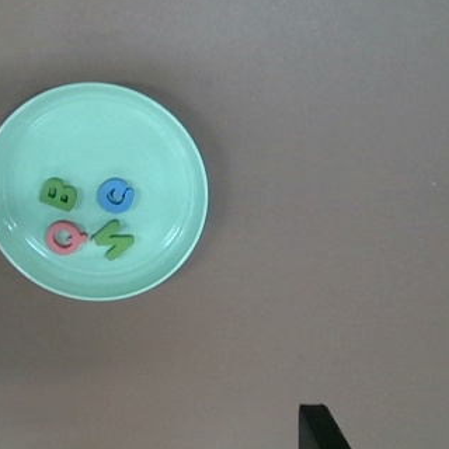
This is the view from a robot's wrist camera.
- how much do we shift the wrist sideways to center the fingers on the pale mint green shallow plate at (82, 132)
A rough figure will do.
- 7 centimetres left
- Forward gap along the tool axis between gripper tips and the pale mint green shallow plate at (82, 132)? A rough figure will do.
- 33 centimetres
